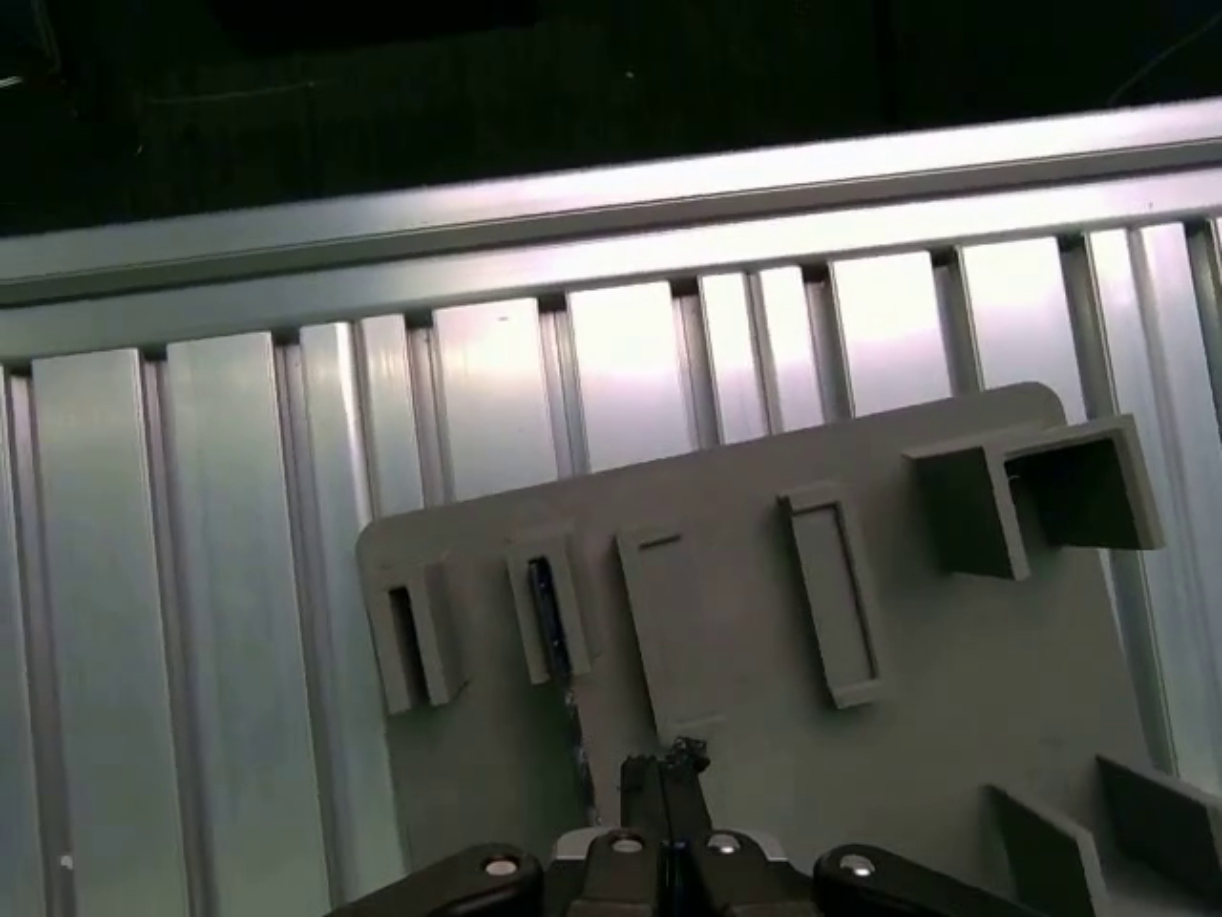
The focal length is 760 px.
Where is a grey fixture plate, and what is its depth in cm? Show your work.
Position in the image: (917, 669)
Endpoints: (394, 761), (1109, 617)
Span in pixels = sqrt((1109 - 394)^2 + (761 - 617)^2) = 729 px
True span ≈ 20.7 cm
Depth = focal length * true span / span in pixels = 760 * 20.7 / 729 = 21.6 cm
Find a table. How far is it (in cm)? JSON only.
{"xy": [231, 575], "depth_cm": 21.7}
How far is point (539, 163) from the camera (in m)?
1.026
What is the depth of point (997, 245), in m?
0.227
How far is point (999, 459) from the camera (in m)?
0.179
